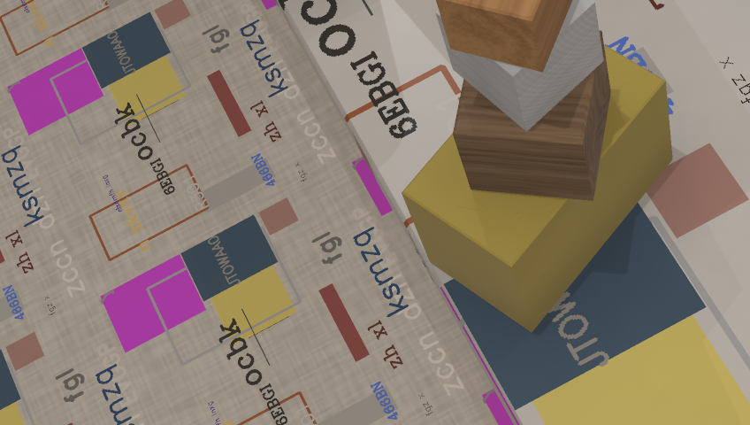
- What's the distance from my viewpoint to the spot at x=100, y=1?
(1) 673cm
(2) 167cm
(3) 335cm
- (2)
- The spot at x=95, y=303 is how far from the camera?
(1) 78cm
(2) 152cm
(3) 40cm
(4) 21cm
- (2)
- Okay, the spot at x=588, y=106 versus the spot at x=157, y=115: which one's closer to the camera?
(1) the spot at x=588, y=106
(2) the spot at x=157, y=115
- (1)
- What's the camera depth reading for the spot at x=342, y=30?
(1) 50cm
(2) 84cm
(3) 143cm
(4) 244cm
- (2)
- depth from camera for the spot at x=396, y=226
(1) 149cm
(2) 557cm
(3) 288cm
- (1)
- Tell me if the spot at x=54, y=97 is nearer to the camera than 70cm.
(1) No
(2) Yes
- (1)
